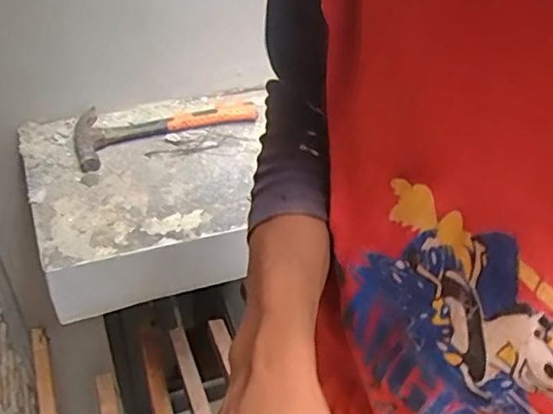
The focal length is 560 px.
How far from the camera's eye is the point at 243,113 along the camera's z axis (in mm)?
998

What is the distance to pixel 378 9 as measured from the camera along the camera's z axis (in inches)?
9.82

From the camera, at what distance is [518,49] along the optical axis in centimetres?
18.7

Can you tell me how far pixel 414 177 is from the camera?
0.257 metres

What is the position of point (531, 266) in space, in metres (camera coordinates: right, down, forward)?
(0.099, 0.023, 0.216)

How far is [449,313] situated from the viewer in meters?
0.260

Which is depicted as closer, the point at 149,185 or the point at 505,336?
the point at 505,336

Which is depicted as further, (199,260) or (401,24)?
(199,260)

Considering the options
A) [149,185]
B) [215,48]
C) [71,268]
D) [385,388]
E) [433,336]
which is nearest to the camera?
[433,336]

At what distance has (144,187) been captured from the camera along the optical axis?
868 mm

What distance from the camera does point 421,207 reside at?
0.838ft

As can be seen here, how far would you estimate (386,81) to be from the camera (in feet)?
0.851

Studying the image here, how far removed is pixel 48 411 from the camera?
1.225 m

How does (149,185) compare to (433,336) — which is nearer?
(433,336)

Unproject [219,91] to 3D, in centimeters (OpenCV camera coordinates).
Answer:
(-10.6, -21.5, 103.3)

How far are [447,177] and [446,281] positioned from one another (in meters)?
0.053

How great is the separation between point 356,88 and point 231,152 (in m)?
0.670

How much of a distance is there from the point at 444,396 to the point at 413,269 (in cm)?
6.6

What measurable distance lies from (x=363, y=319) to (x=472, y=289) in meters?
0.086

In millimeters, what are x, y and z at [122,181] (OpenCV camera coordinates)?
(-241, -40, 872)

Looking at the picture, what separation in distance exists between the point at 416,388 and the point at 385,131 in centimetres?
13.5

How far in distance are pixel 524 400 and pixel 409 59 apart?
0.157 meters

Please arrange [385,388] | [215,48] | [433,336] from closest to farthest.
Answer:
[433,336] < [385,388] < [215,48]
